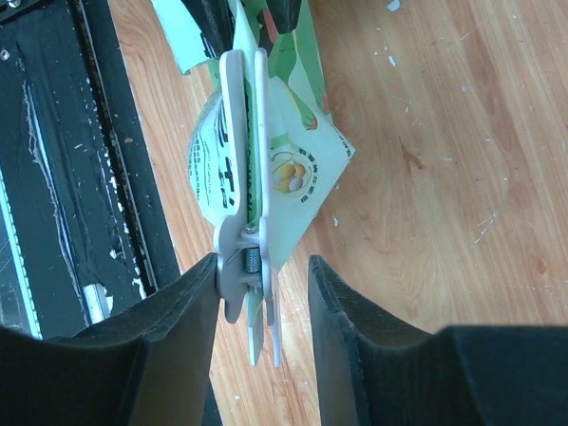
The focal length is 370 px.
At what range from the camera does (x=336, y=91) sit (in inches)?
11.02

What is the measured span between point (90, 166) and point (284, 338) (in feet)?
0.75

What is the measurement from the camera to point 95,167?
0.33m

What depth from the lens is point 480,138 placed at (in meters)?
0.26

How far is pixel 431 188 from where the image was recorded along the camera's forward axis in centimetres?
26.4

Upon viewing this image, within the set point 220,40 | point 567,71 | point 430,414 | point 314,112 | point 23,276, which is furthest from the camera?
point 23,276

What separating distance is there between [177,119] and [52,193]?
0.456 feet

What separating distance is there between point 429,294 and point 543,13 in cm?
20.5

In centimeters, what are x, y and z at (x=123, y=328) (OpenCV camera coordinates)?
(-3.3, 2.4, 7.5)

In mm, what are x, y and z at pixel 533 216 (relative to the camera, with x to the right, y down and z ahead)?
(168, 3, 249)

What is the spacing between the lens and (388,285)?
271 mm

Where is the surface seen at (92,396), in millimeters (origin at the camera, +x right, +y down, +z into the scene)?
(-27, 26, 51)

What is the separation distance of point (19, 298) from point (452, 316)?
0.38 meters

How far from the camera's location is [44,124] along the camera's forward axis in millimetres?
340

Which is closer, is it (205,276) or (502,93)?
(205,276)

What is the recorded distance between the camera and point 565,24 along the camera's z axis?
0.24 metres

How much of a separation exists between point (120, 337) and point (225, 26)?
126mm

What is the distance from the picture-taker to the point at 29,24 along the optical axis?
344 millimetres

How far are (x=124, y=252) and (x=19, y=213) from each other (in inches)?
4.65

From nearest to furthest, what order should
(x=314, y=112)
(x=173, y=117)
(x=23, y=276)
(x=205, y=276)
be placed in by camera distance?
(x=205, y=276)
(x=314, y=112)
(x=173, y=117)
(x=23, y=276)

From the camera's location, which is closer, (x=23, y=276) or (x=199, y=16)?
(x=199, y=16)

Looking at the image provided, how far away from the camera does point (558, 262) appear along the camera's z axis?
0.805ft

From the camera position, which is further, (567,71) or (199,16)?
(567,71)
